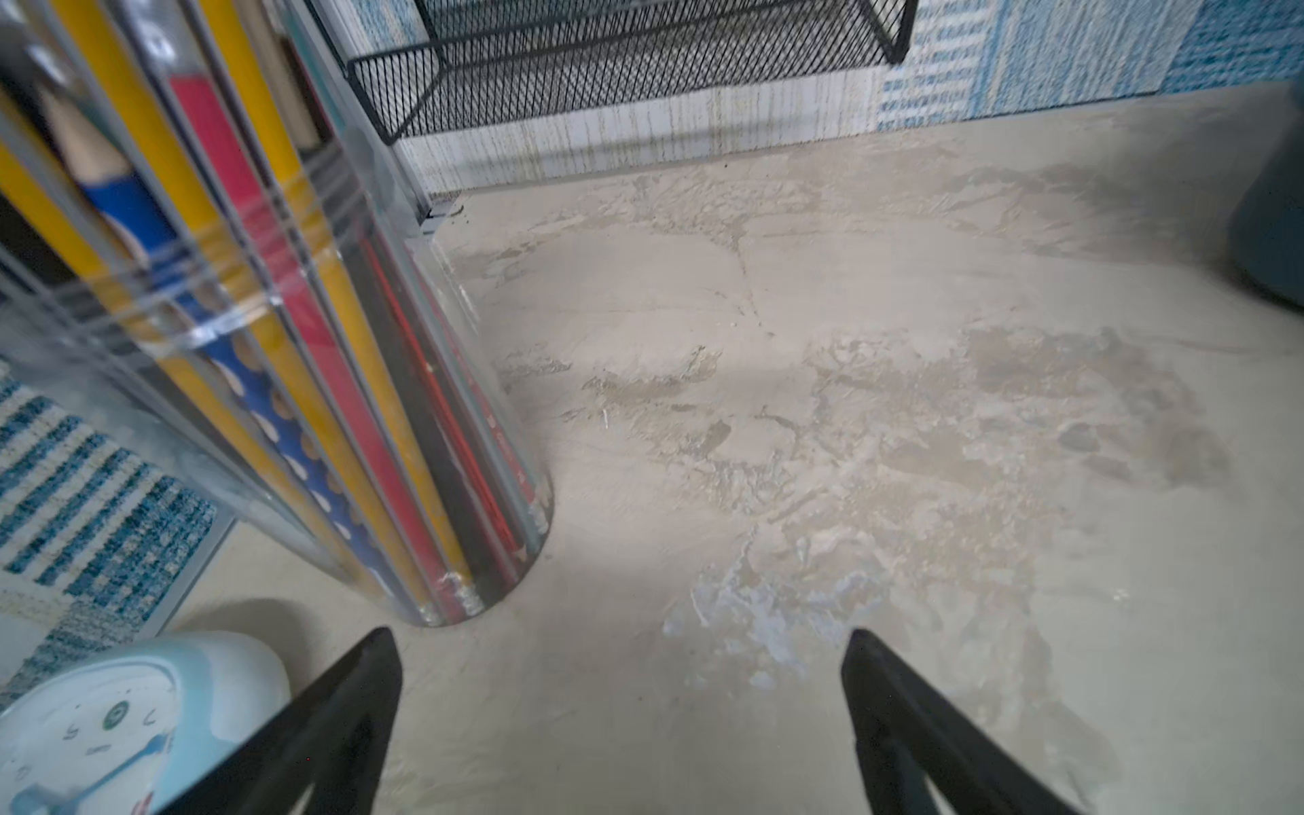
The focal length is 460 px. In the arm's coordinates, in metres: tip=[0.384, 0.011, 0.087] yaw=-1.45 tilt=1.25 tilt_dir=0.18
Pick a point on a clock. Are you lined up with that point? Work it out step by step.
Clock: at (119, 731)
Where the gripper would land if lowered straight down: (666, 724)
Gap right in the image ≈ -0.154 m
Gap up in the image ≈ -0.005 m
Image right, in the arm's axes = (cos(yaw), sin(yaw)) = (cos(-1.45), sin(-1.45)) = (0.121, -0.993)
Image up, in the arm's axes = (-sin(yaw), cos(yaw)) = (0.993, 0.121)
Move = gap right × image right + gap up × image up = -0.154 × (0.121, -0.993) + (-0.005) × (0.993, 0.121) = (-0.024, 0.152) m
Target = tip + move = (0.384, 0.011) + (-0.024, 0.152) = (0.360, 0.163) m
Distance to move = √((-0.024)² + 0.152²) = 0.154 m
Lined up (within 0.02 m)? 0.154 ≥ 0.02, so no
